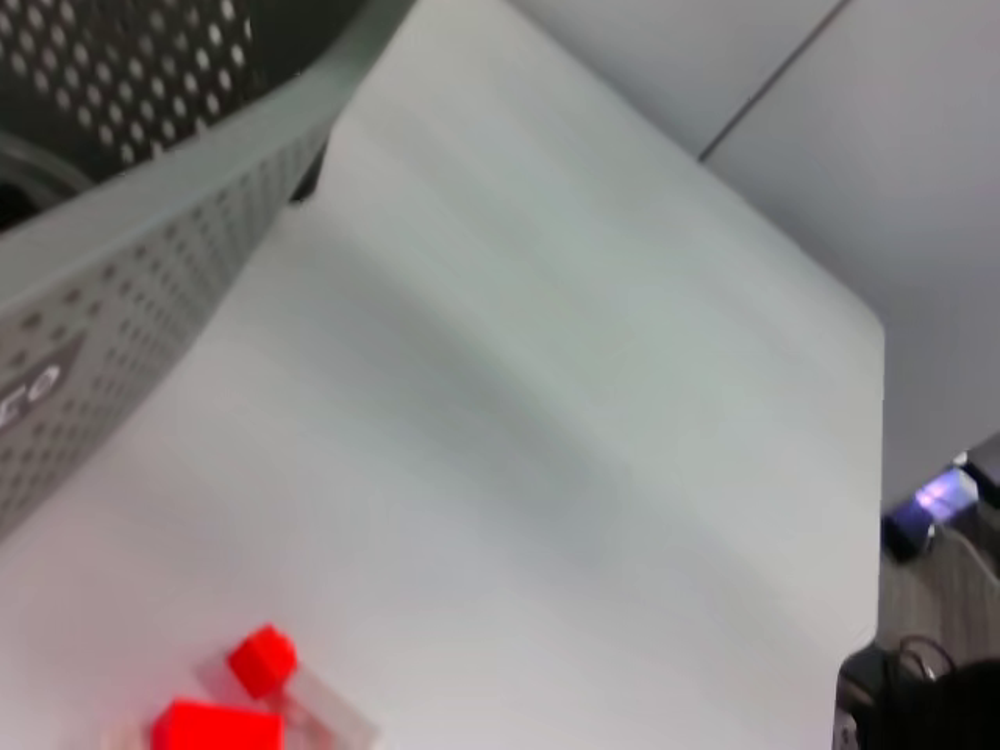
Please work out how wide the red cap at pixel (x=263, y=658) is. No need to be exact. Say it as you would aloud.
Two centimetres.
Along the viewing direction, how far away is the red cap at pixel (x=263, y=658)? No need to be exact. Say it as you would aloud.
Twenty-eight centimetres.
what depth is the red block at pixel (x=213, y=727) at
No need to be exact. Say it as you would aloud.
Twenty-six centimetres.
